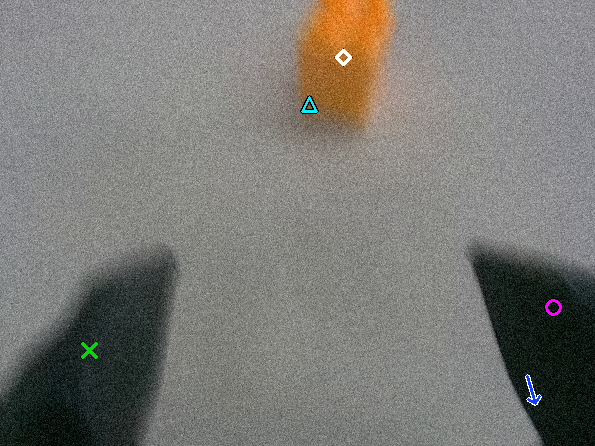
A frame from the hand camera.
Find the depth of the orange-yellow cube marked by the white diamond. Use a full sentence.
The orange-yellow cube marked by the white diamond sits 0.166 metres from the camera.
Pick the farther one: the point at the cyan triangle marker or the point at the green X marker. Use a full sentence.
For the point at the cyan triangle marker versus the point at the green X marker, the deeper object is the point at the cyan triangle marker.
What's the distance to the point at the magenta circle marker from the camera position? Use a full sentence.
Measured from the camera, the point at the magenta circle marker is 0.074 metres away.
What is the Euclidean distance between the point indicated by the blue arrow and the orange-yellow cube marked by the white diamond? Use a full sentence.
The segment joining the point indicated by the blue arrow and the orange-yellow cube marked by the white diamond has a length of 0.132 metres.
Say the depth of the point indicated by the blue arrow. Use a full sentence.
From where the picture was taken, the point indicated by the blue arrow is about 0.076 metres away.
